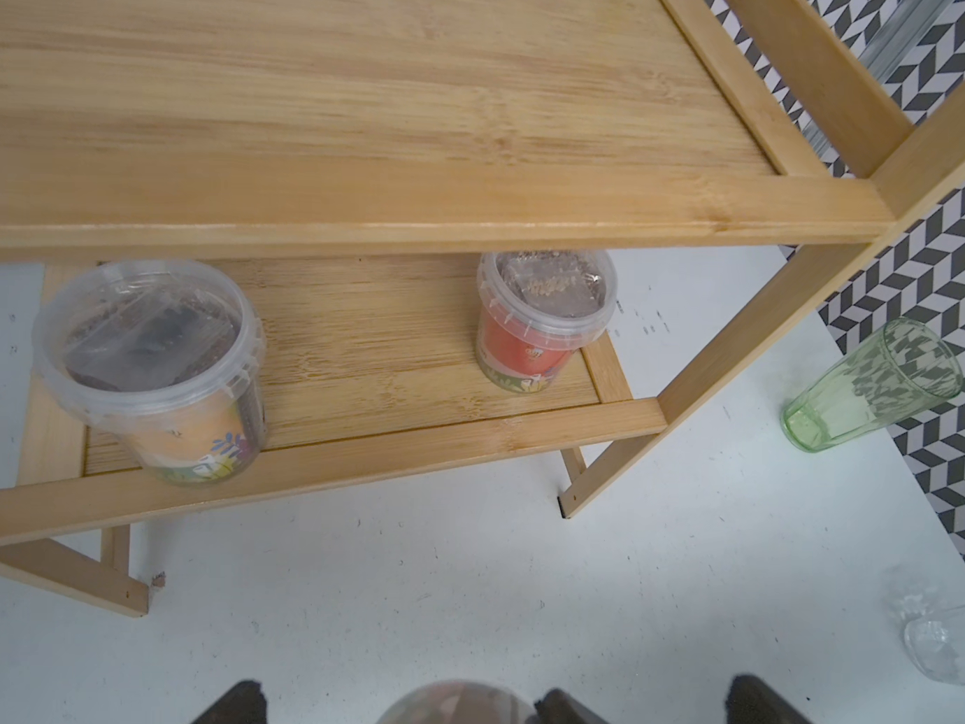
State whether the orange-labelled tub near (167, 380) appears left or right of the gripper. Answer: To center on the orange-labelled tub near (167, 380), the arm must translate left.
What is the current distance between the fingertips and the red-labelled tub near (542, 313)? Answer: The gap between the jaw tips and the red-labelled tub near (542, 313) is about 163 mm.
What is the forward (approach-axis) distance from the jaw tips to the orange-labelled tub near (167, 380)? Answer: The approach-axis offset between the TCP and the orange-labelled tub near (167, 380) is 88 mm.
